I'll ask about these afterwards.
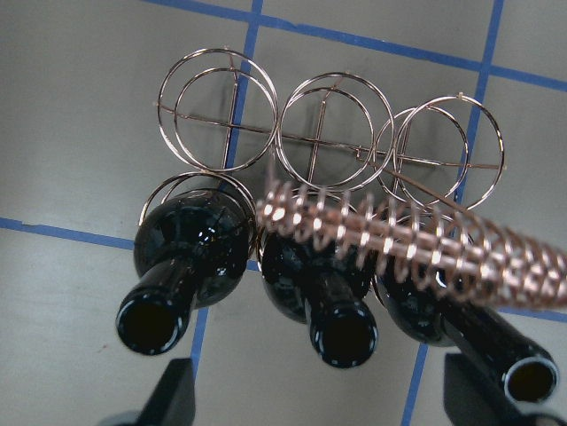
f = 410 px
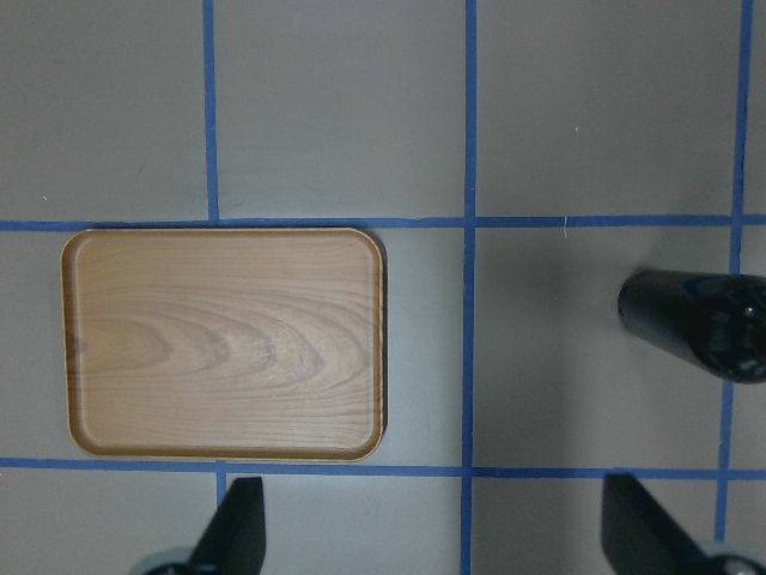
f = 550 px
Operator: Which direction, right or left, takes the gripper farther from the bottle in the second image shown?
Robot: Left.
